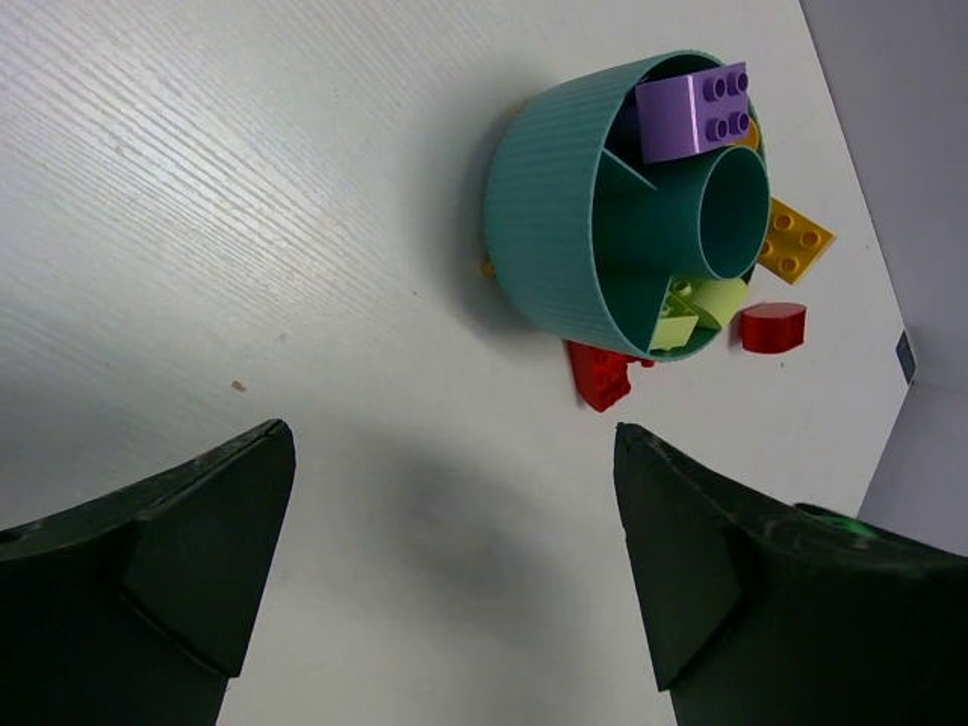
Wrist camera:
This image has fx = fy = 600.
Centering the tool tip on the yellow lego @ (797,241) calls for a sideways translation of 7 in right.
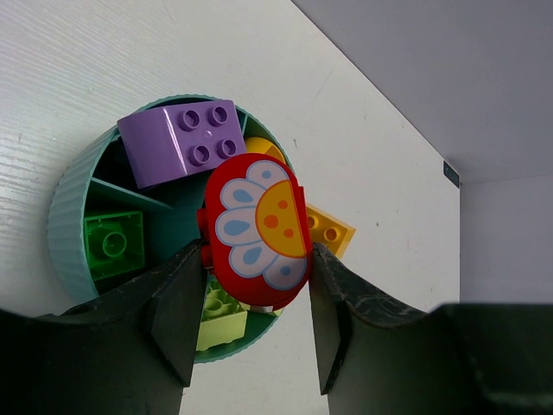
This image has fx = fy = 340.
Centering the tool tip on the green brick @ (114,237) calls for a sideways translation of 3 in left.
